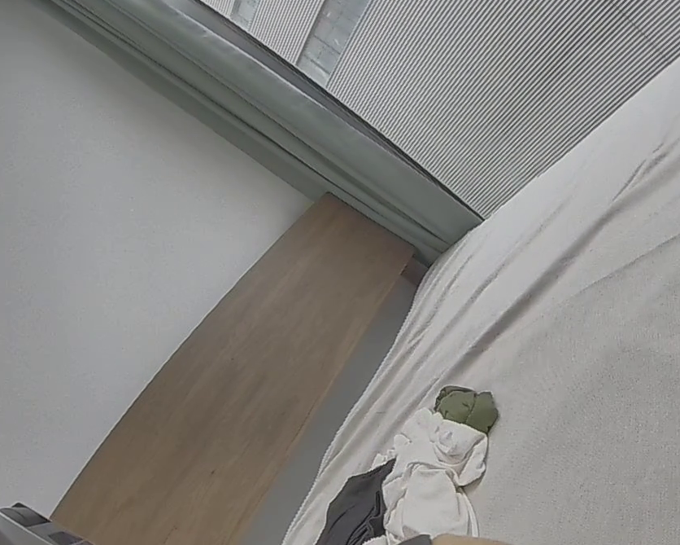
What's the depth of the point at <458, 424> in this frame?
19.2in
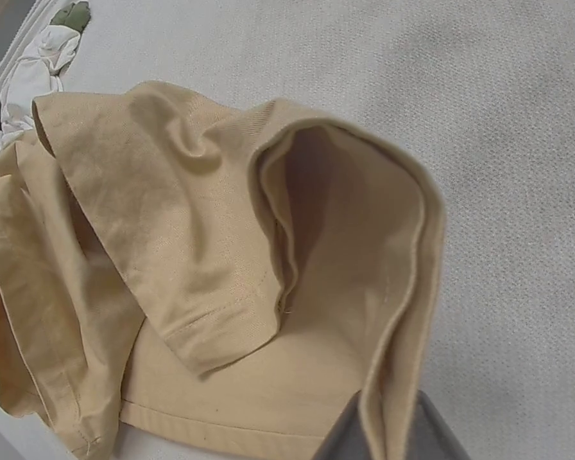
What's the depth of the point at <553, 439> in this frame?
3.4in
